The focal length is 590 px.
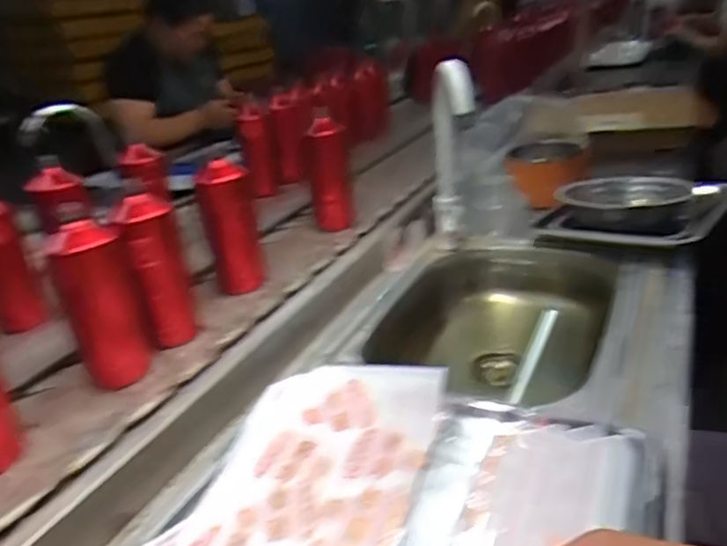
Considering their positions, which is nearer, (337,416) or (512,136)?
(337,416)

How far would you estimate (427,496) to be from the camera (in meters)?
0.53

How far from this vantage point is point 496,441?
0.56 meters

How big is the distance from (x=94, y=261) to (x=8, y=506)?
255mm

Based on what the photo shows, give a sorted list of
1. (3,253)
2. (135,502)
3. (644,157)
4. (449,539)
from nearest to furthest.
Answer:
(449,539), (135,502), (3,253), (644,157)

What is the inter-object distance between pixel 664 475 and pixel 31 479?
57.0 cm

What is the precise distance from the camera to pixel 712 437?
43.56 inches

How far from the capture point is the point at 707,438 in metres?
1.10

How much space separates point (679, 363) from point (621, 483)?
0.19 metres

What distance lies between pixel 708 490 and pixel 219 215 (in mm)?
996

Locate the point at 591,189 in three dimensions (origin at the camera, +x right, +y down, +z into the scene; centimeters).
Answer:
(40.2, -14.6, 104.5)

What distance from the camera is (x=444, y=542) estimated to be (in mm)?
474

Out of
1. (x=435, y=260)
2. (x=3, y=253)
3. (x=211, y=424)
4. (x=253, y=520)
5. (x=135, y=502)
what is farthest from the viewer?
(x=435, y=260)

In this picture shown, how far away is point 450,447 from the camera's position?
0.57m

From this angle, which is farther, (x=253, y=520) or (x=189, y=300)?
(x=189, y=300)

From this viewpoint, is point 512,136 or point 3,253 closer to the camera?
point 3,253

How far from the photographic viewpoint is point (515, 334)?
95.5cm

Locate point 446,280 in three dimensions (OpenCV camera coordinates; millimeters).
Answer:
(142, 13, 1015)

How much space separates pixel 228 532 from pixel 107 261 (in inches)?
13.06

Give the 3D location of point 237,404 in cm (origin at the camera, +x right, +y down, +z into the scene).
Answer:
(-15.7, 16.3, 73.7)

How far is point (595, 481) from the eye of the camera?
1.659 feet

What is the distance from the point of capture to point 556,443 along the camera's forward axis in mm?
550

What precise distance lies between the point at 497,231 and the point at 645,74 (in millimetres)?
1915
